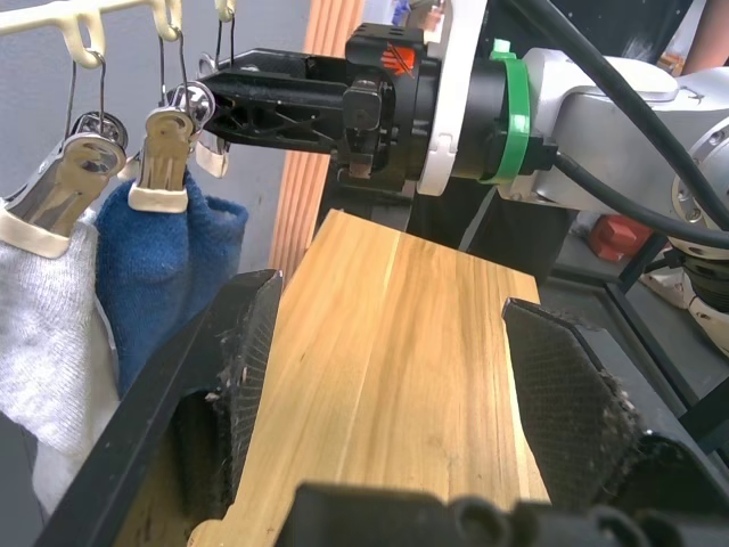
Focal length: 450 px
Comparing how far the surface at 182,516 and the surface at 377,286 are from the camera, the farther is the surface at 377,286.
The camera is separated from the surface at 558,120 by 16.1 centimeters.
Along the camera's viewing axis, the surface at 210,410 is 6.2 centimeters out.
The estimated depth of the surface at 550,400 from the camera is 8.1 centimeters.
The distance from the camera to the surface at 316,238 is 50.9 centimeters.
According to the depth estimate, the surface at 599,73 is 12.9 centimeters from the camera.
